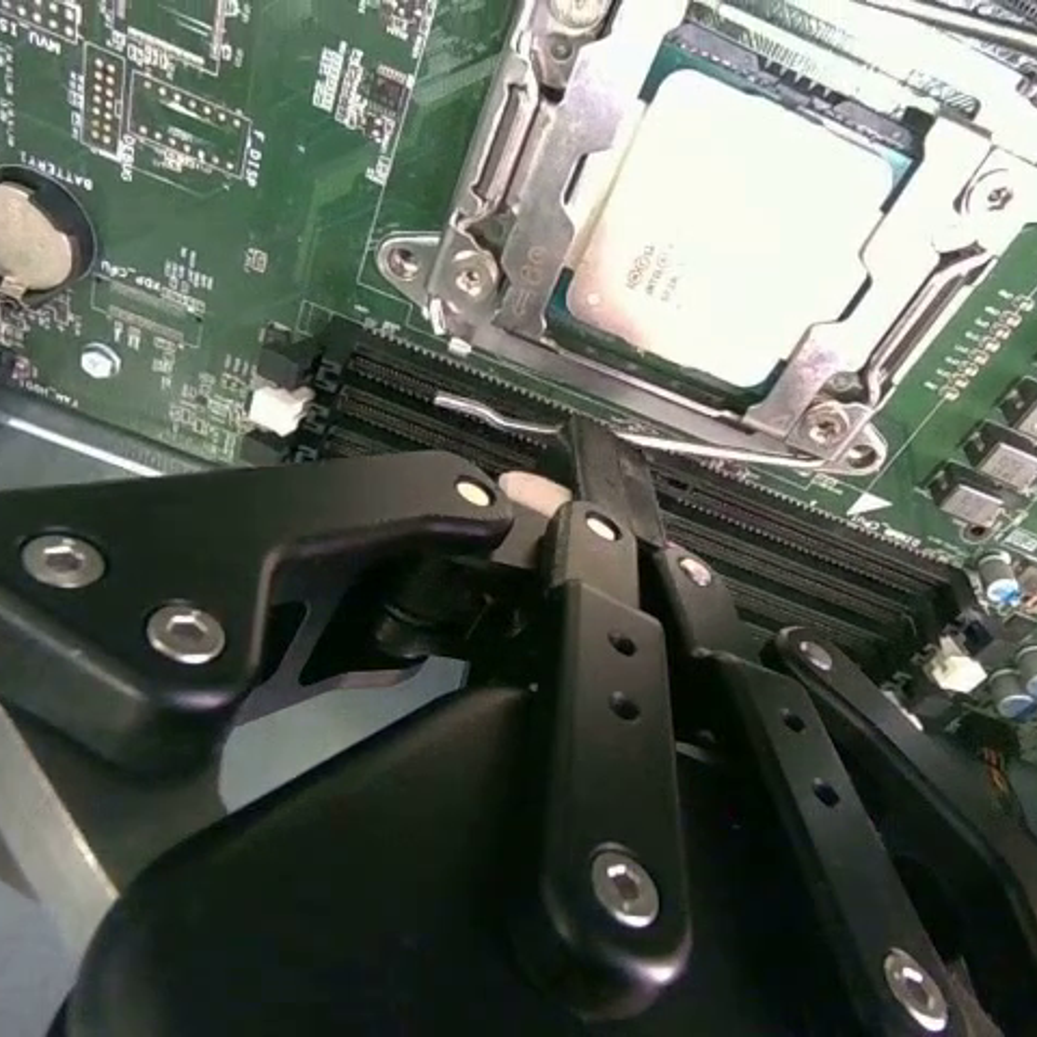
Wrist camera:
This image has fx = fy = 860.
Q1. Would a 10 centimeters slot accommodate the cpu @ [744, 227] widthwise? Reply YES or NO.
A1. YES

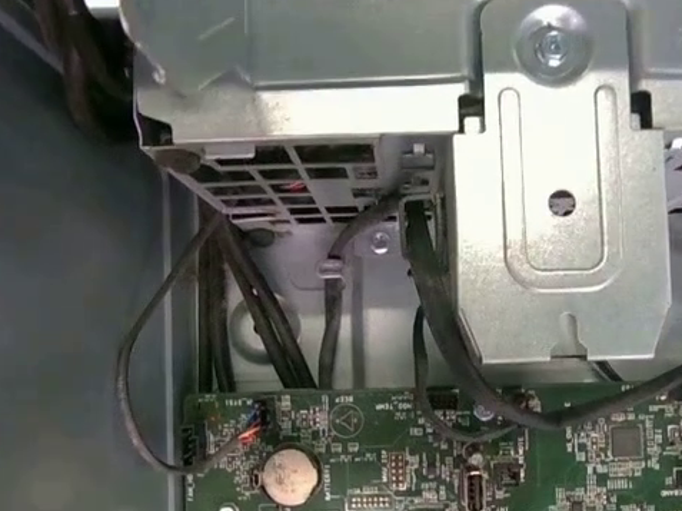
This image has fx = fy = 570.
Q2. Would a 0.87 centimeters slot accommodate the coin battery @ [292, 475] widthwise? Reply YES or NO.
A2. NO

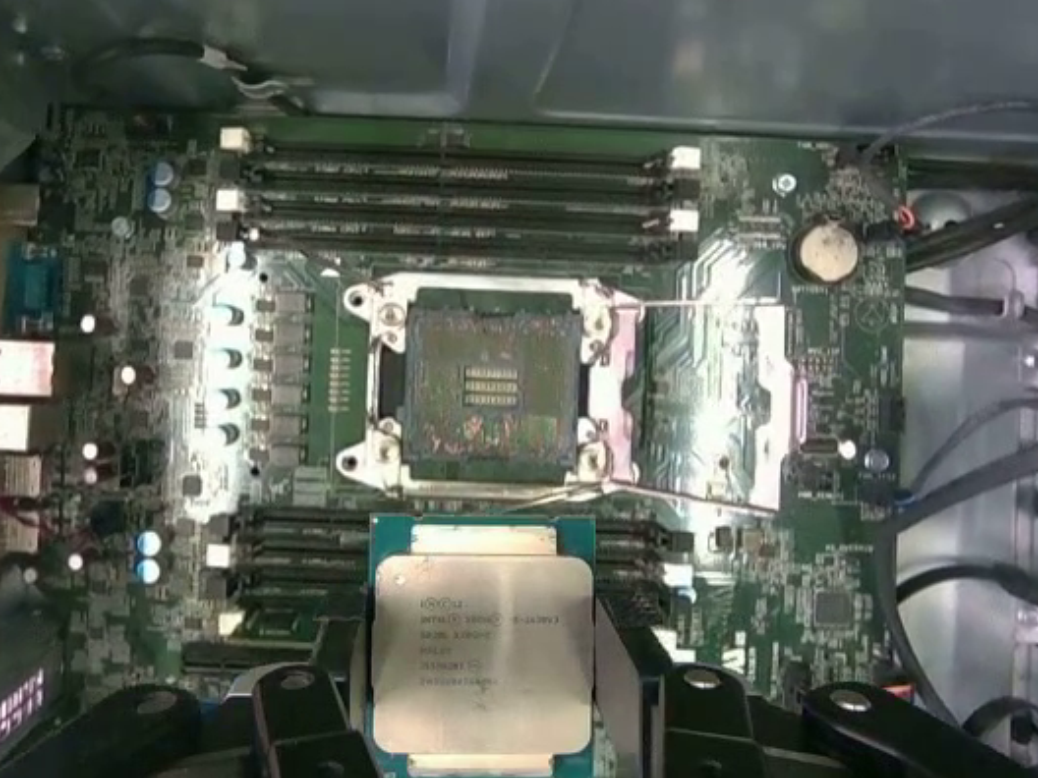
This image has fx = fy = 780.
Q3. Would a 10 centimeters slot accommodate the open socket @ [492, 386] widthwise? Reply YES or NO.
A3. YES

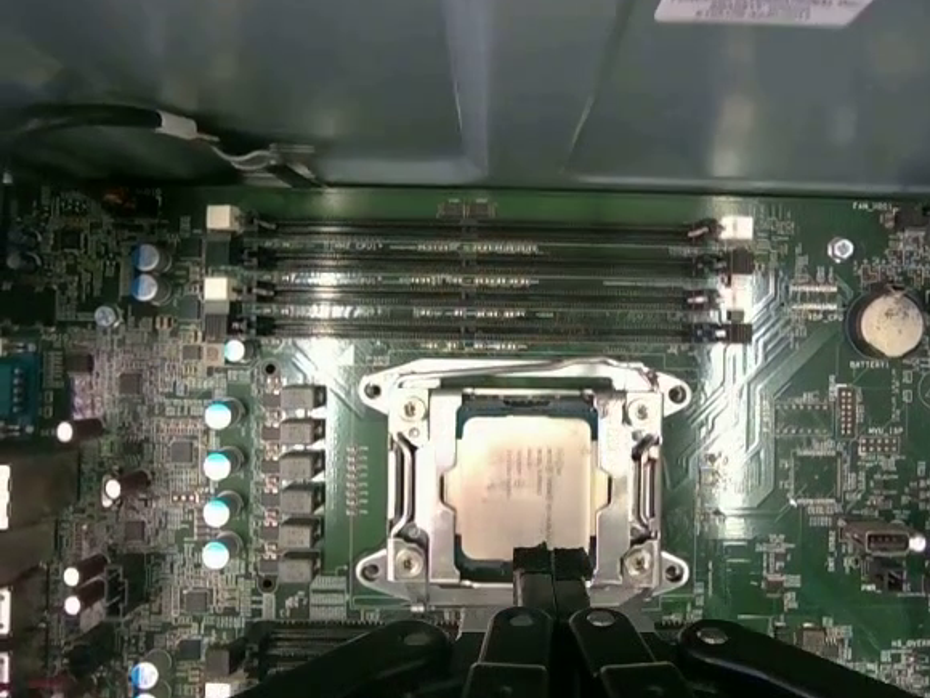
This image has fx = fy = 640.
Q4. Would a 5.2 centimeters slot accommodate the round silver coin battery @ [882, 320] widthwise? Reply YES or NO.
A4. YES

